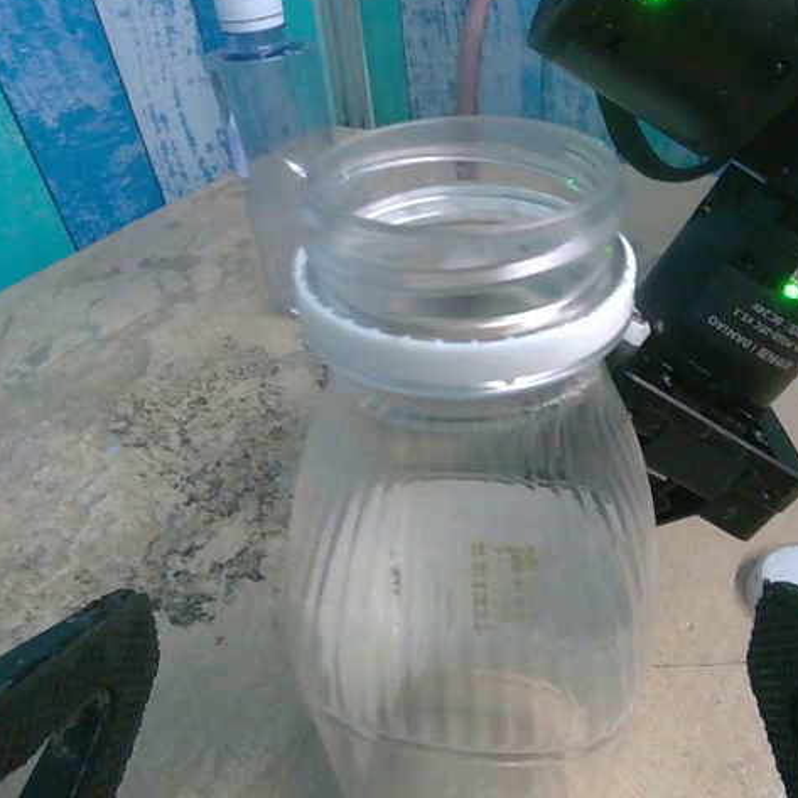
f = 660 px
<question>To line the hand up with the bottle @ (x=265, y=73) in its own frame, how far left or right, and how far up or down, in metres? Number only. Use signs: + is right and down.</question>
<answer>-0.092, -0.067</answer>
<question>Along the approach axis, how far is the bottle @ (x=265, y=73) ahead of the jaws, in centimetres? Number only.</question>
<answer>29.0</answer>
